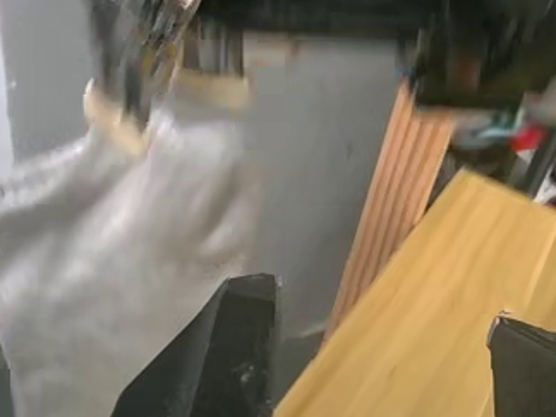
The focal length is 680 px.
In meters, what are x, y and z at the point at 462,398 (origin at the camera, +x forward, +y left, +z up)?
(0.371, -0.106, -0.109)

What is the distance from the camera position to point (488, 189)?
21.67 inches

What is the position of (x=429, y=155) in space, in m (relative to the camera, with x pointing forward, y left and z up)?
(0.498, -0.113, 0.039)

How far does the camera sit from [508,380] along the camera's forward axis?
3.59 inches

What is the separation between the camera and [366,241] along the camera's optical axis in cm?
55.8

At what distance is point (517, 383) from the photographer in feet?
0.289

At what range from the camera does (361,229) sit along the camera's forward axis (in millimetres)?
556

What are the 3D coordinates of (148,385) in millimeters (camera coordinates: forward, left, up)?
(72, 14, -19)

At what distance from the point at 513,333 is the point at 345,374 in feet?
1.002

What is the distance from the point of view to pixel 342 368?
39.2 cm

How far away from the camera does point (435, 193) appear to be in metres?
0.564

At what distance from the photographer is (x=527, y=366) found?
0.086m

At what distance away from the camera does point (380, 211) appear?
0.539 m
